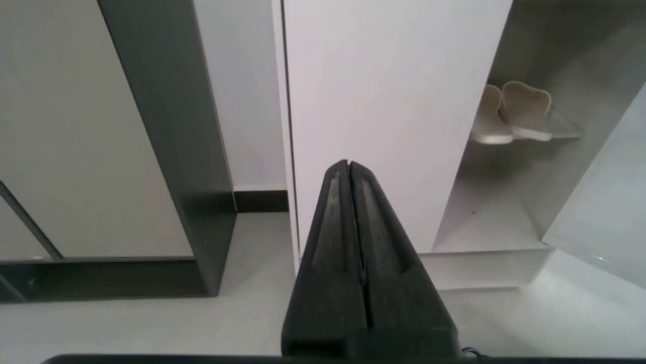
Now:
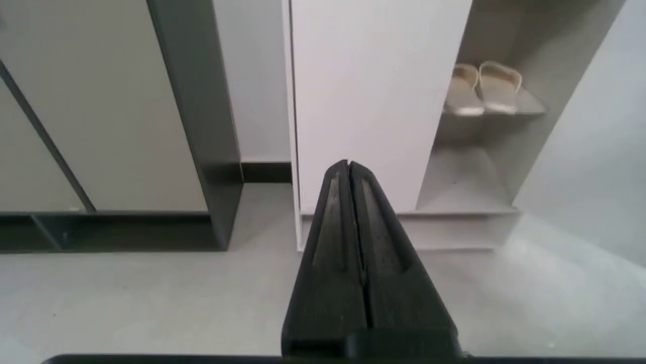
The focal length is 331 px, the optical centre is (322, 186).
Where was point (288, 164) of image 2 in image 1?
[284, 192]
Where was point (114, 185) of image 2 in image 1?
[82, 230]
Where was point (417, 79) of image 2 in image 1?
[439, 107]
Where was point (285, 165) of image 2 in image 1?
[281, 193]
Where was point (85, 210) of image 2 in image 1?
[50, 258]
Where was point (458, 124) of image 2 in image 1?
[474, 146]
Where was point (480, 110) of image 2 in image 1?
[509, 137]
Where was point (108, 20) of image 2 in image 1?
[59, 43]
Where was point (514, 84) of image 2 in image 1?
[543, 106]
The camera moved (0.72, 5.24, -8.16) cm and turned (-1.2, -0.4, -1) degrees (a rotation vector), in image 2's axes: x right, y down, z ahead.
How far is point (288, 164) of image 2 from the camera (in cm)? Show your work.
Same point in image 1: (284, 192)
Lens distortion: small
Corrected for the turn = (284, 192) rotated by (1.2, 0.4, 1) degrees = (286, 184)
Disparity in y = 184 - 164 = 20 px
Pixels from centre = 184 - 186 = -2 px
Depth = (focal length * move down - pixels from centre * move ahead) / disparity = (331 * 5.24 - (-2) * (-8.16)) / 20 = (1734.44 - 16.32) / 20 = 1718.12 / 20 = 85.9 cm
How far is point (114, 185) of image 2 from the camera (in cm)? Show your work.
Same point in image 1: (82, 230)
Lens distortion: small
Corrected for the turn = (82, 230) rotated by (1.2, 0.4, 1) degrees = (85, 219)
Disparity in y = 219 - 185 = 34 px
Pixels from centre = 219 - 186 = 33 px
Depth = (focal length * move down - pixels from centre * move ahead) / disparity = (331 * 5.24 - 33 * (-8.16)) / 34 = (1734.44 - (-269.28)) / 34 = 2003.72 / 34 = 58.9 cm
